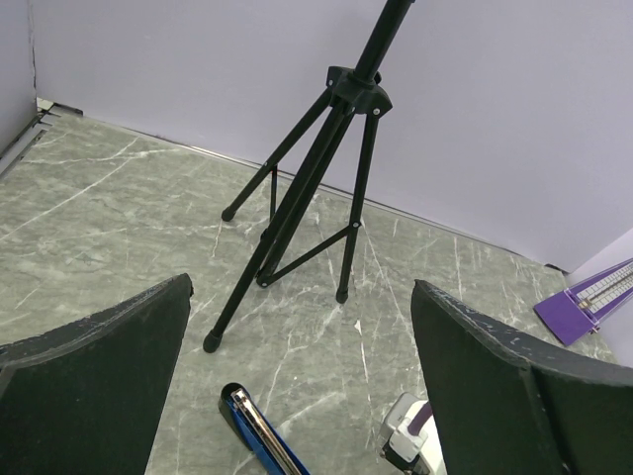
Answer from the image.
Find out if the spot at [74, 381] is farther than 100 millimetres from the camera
no
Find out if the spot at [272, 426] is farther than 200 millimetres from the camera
yes
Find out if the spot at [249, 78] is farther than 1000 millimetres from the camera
no
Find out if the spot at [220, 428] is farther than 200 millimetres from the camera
yes
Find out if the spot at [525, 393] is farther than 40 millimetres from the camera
yes
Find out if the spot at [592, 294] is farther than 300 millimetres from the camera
yes
